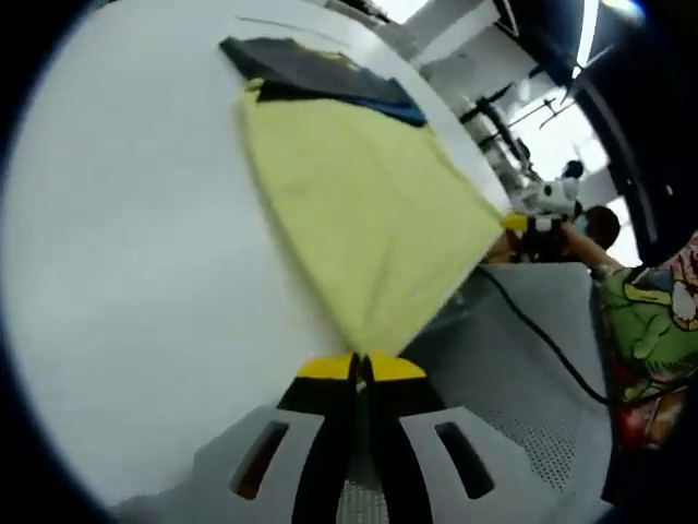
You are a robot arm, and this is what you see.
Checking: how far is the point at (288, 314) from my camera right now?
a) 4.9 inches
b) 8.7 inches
a)
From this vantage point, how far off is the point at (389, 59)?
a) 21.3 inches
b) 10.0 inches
a)
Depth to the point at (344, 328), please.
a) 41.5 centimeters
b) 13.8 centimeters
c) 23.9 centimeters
b)
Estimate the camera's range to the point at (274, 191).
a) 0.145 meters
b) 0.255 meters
a)
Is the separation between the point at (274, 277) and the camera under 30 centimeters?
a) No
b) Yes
b)
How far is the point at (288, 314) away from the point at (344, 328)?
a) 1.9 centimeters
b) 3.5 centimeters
b)
